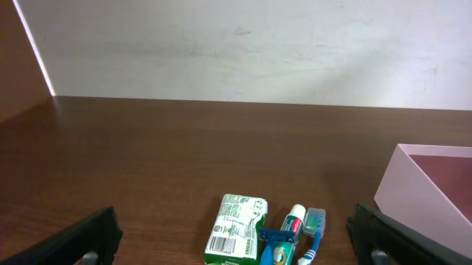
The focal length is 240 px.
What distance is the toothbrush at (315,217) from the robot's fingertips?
The fingertips are 22.6 centimetres from the toothbrush at (315,217).

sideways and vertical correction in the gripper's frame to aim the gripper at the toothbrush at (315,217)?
To line the gripper up with the toothbrush at (315,217) in its own frame, it should move 9.6 centimetres to the right and 14.6 centimetres down.

